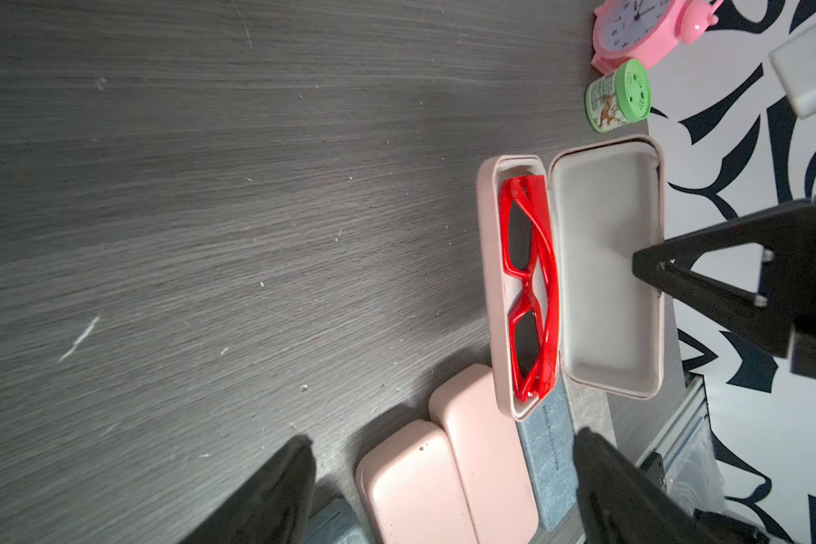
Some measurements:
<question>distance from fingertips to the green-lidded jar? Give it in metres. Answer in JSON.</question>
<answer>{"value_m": 0.444}</answer>
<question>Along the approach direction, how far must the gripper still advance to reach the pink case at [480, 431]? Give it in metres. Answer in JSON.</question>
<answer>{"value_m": 0.118}</answer>
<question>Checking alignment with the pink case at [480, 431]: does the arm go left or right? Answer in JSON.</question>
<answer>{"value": "right"}</answer>
